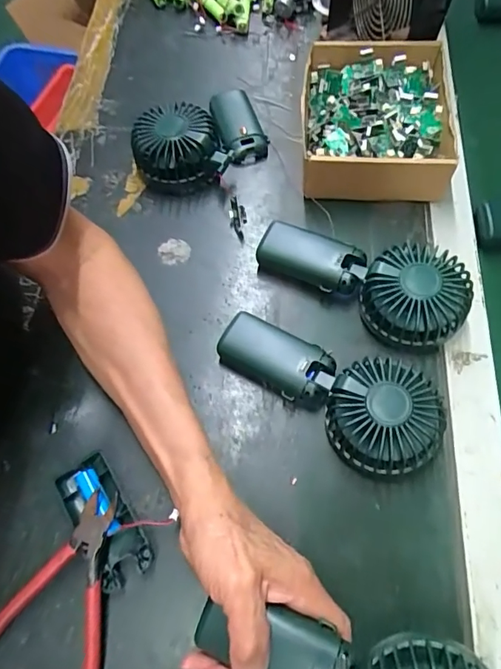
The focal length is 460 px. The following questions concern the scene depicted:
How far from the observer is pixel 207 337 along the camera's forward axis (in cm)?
41.4

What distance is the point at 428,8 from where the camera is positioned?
47.7 cm

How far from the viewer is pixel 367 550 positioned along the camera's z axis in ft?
1.108

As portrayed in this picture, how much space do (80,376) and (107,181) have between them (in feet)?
0.700

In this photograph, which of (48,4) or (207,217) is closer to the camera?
(207,217)

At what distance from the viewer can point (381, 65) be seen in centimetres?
47.9

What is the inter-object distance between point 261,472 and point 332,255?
19.1 centimetres

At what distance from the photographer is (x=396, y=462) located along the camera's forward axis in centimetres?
33.4

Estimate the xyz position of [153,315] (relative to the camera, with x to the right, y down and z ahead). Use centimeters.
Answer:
(-7.7, -1.5, 36.7)

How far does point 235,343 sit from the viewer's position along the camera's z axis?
1.255ft

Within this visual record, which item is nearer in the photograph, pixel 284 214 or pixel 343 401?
pixel 343 401

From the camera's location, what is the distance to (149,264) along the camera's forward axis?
0.444 m

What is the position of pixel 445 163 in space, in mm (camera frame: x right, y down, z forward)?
(172, -151, 409)

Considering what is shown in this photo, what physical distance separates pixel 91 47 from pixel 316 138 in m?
0.309

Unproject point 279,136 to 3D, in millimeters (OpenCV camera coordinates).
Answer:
(32, -216, 505)

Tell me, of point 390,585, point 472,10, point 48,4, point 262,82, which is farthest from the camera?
point 48,4

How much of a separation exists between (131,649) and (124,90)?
1.762ft

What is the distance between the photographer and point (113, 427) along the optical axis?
1.269ft

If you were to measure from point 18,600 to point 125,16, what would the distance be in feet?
2.162

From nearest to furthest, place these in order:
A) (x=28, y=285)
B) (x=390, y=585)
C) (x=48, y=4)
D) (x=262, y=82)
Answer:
(x=390, y=585)
(x=28, y=285)
(x=262, y=82)
(x=48, y=4)

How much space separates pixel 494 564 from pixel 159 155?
440mm

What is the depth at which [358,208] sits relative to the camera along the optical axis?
458 millimetres

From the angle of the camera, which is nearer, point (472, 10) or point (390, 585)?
point (390, 585)
